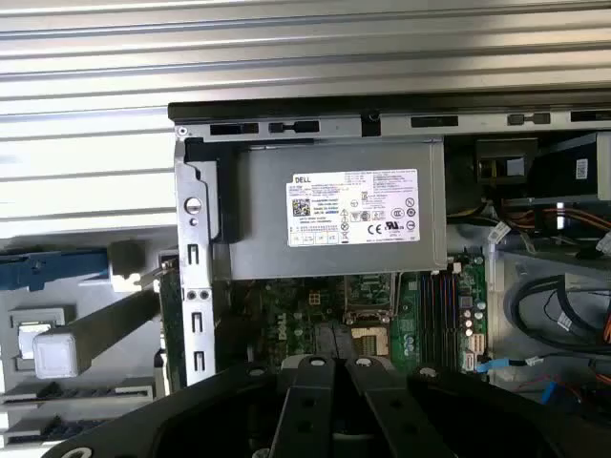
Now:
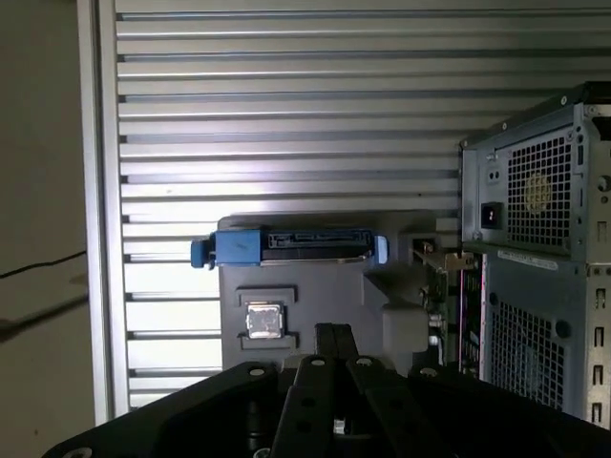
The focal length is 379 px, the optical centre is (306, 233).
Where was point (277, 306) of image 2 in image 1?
[48, 326]
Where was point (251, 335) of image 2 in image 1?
[24, 355]
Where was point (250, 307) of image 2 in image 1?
[21, 328]
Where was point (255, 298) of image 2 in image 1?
[28, 318]
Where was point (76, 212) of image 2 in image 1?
hidden
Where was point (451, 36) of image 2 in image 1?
[214, 50]
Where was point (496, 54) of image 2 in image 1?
[262, 65]
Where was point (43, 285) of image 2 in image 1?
out of view
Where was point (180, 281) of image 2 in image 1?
out of view
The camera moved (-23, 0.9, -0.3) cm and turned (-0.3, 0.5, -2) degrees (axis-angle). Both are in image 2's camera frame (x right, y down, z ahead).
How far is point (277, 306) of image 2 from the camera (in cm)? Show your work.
In image 1: (48, 326)
Lens distortion: small
Corrected for the turn = (48, 326) rotated by (0.3, -0.5, 2) degrees = (40, 315)
Disparity in x = 40 - 277 = -237 px
Pixels from centre = 40 - 306 = -266 px
Depth = (focal length * move right - pixels from centre * move ahead) / disparity = (379 * (-23) - (-266) * (-0.3)) / (-237) = (-8717 - 79.8) / (-237) = -8796.8 / (-237) = 37.1 cm
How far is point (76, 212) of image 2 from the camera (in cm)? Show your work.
In image 1: hidden, so can't triangulate
Depth ~ 116.6 cm
